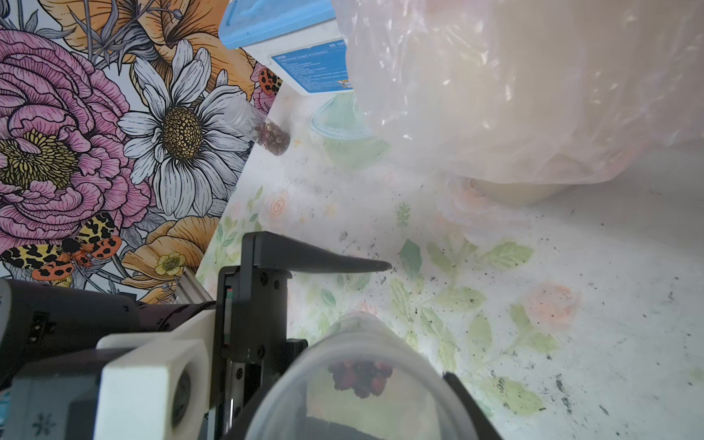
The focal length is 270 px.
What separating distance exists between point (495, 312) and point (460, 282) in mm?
48

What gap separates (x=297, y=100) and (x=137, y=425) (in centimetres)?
61.3

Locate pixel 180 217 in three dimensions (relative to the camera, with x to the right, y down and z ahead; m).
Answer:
(-0.385, -0.005, 0.627)

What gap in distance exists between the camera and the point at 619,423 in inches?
8.91

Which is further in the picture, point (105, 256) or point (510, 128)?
point (105, 256)

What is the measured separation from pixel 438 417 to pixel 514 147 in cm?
12.3

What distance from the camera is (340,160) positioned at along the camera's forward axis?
19.46 inches

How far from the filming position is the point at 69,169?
483mm

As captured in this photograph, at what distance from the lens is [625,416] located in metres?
0.226

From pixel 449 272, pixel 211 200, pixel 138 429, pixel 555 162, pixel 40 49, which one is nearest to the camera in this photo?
pixel 138 429

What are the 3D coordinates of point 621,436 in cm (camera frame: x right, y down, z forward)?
(23.3, 17.4, 22.3)

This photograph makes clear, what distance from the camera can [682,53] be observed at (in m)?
0.109

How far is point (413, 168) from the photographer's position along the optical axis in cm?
40.8

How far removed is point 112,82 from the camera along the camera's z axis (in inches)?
19.39

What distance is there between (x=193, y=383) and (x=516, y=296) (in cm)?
30.8

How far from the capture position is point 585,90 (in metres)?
0.120

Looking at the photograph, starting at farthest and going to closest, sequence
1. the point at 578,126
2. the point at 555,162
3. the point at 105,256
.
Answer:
the point at 105,256, the point at 555,162, the point at 578,126

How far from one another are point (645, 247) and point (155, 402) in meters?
0.376

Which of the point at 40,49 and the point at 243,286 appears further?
the point at 40,49

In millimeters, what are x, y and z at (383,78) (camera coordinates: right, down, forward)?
(16, -66, 140)

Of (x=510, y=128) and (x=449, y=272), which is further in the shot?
(x=449, y=272)

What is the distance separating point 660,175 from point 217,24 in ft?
2.418

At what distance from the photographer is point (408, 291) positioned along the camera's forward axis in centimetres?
36.1
